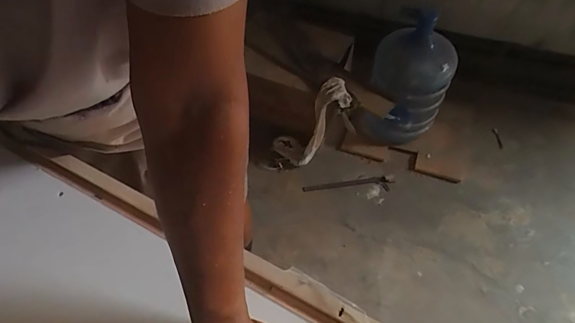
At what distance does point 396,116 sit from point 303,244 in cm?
59.0

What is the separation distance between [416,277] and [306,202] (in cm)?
45.0

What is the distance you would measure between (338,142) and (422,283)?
61.7cm

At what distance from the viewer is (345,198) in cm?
143.7

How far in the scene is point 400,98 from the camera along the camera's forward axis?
1430 millimetres

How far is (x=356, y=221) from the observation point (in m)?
1.372

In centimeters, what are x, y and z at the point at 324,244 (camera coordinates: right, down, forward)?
(12.4, 28.1, 131.3)

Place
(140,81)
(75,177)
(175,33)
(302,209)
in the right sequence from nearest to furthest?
(175,33), (140,81), (75,177), (302,209)

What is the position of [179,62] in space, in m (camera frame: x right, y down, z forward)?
(-0.071, -0.065, 0.257)

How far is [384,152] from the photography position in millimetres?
1549

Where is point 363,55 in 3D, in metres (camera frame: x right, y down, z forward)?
(0.305, -0.425, 1.560)

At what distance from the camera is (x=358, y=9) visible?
5.712ft

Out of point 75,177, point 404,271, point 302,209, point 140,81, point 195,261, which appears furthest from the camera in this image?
point 302,209

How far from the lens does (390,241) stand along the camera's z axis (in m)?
1.309

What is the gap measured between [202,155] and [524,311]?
131.6 centimetres

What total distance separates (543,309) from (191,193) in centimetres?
131.3

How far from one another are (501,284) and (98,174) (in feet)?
4.363

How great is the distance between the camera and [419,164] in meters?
1.563

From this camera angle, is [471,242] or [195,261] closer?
[195,261]

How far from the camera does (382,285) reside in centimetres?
125.6

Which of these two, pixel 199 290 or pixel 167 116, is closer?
pixel 167 116

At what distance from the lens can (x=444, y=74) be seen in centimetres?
138.8

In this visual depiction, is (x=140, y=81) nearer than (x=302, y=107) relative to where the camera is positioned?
Yes
